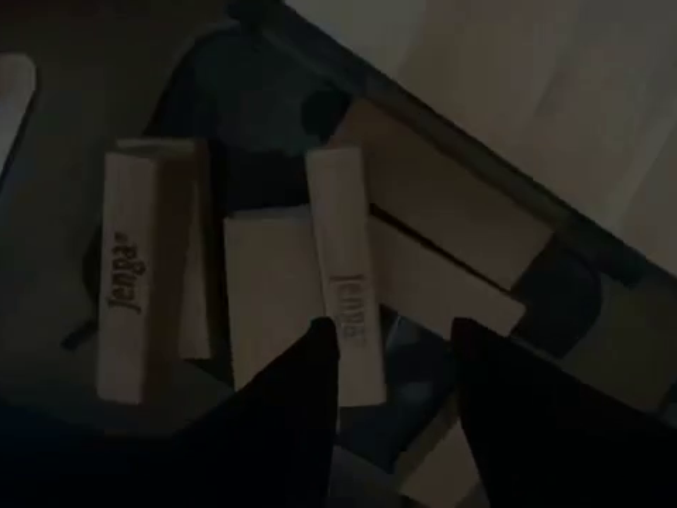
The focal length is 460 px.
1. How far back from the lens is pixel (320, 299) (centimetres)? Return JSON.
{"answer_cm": 13.5}
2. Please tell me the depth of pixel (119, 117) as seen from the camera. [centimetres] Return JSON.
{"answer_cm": 15.9}
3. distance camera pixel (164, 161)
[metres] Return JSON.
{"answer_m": 0.122}
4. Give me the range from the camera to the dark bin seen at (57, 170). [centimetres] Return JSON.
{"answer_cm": 16.6}
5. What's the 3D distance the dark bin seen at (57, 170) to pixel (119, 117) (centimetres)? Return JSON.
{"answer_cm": 3.1}
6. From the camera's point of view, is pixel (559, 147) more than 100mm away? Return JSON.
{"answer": true}
